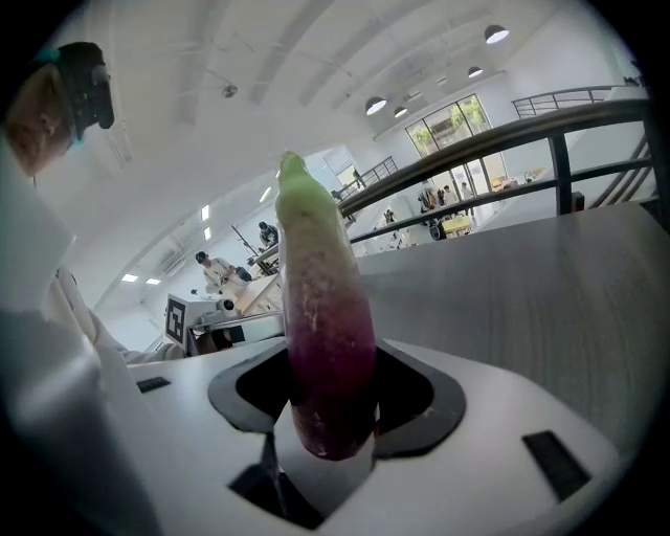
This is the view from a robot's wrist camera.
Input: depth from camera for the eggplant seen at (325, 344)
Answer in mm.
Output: roughly 73 millimeters
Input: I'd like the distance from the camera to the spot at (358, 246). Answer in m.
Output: roughly 4.235 meters
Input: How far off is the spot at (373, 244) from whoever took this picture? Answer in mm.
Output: roughly 4656 millimeters
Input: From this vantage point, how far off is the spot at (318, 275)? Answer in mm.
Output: roughly 81 millimeters
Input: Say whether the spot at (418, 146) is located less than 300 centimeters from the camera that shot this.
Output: no
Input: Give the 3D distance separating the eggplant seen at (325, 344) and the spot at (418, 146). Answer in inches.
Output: roughly 299.8 inches
